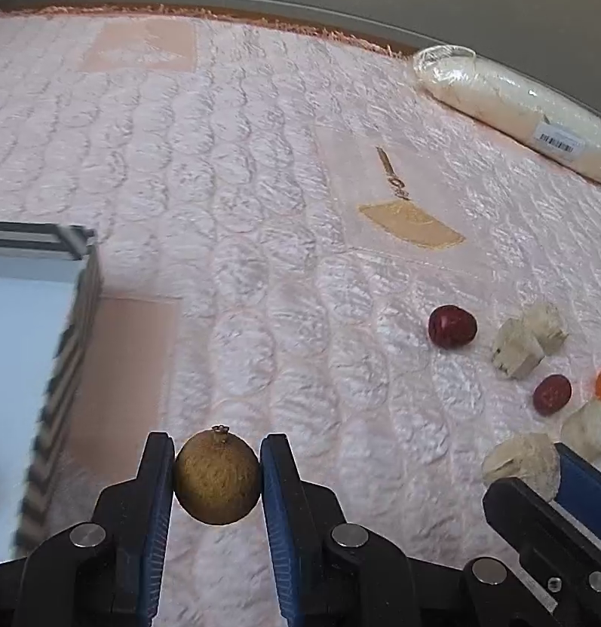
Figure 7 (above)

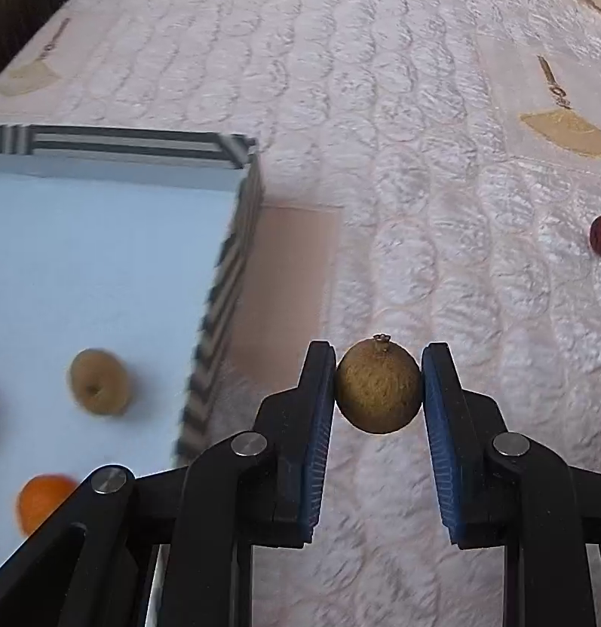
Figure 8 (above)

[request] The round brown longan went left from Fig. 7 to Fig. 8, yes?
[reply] no
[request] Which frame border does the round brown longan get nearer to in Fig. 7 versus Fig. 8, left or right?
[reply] left
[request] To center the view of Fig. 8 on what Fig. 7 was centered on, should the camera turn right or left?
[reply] right
